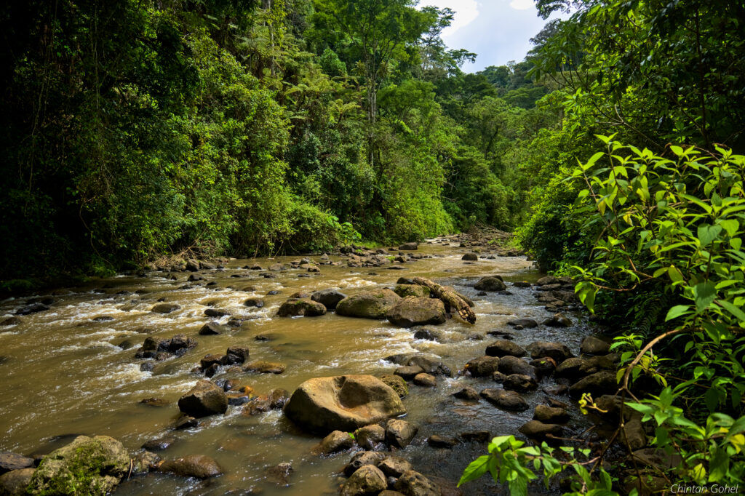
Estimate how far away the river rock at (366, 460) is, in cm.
317.2
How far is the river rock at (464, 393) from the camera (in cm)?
441.4
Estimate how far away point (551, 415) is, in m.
3.818
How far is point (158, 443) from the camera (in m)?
3.514
